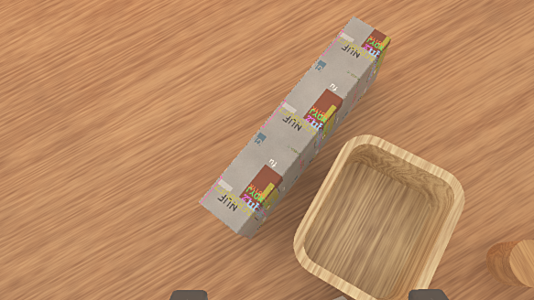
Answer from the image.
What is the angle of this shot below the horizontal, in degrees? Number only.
72
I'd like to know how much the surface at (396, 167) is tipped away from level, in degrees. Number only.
90
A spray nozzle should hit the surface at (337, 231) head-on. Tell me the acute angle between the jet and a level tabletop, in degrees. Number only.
90
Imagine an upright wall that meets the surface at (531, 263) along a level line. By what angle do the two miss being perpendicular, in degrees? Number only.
0
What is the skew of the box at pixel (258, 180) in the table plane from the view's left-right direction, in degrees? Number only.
51
